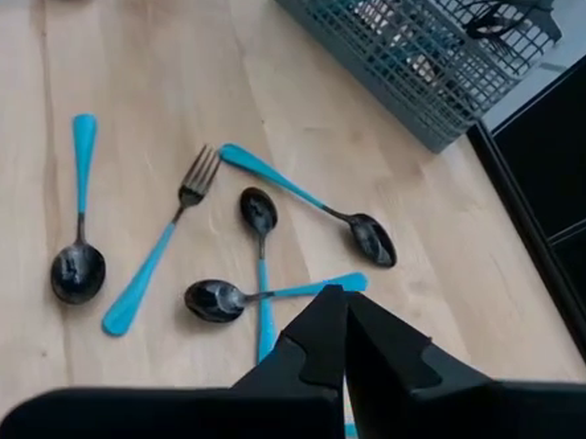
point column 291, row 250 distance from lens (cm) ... 38.1
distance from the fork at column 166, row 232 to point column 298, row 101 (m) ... 0.223
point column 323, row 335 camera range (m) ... 0.074
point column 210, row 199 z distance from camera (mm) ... 374
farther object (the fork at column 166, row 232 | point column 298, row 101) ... point column 298, row 101
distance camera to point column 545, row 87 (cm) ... 150.1
